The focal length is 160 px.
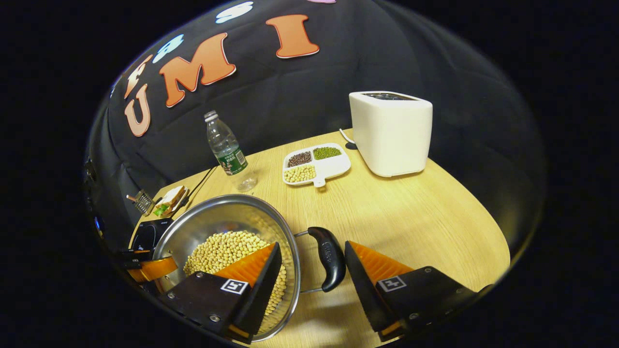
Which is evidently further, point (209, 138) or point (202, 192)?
point (202, 192)

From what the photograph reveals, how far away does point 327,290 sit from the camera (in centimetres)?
9.2

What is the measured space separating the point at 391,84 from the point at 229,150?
24.54 inches

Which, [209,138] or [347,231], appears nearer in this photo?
[347,231]

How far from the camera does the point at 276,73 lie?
40.3 cm

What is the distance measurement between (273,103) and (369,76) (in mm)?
387

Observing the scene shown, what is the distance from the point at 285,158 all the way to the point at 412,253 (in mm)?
373

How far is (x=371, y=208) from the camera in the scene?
0.232 meters

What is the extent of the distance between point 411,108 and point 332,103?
0.394 meters

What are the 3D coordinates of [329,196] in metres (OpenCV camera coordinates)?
(0.034, 0.039, 0.278)

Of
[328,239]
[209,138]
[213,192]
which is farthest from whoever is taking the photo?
[213,192]

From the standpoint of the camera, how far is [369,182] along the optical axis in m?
0.283

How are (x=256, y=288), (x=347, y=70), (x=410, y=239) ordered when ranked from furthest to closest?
(x=347, y=70) → (x=410, y=239) → (x=256, y=288)

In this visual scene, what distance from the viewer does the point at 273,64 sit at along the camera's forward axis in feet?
1.237

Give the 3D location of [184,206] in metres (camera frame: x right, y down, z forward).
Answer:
(-0.382, 0.096, 0.342)

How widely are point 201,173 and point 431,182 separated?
0.729m

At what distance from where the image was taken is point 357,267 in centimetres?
9.9

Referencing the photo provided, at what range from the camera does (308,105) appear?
0.502 metres

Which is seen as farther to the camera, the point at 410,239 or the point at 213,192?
the point at 213,192

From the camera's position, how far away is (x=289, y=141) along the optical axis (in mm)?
581

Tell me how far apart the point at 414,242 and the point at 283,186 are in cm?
28.0

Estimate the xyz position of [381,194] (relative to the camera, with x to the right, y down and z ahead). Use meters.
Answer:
(0.125, 0.033, 0.251)

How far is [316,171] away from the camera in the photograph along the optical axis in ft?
1.070
